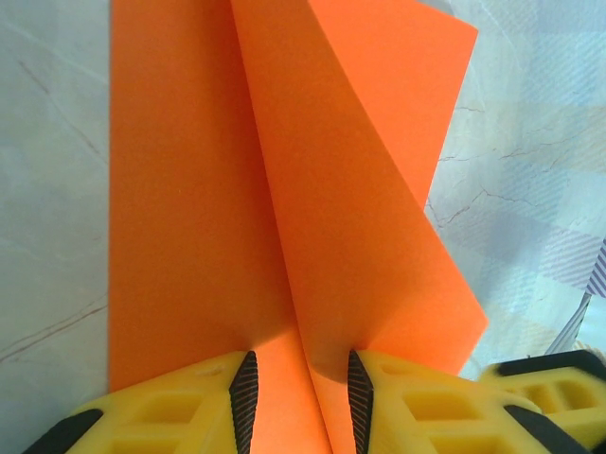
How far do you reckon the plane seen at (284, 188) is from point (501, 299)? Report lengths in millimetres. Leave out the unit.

206

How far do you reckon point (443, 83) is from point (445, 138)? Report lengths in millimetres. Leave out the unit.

20

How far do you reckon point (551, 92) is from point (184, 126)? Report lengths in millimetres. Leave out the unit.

190

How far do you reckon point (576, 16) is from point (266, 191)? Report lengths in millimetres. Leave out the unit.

186

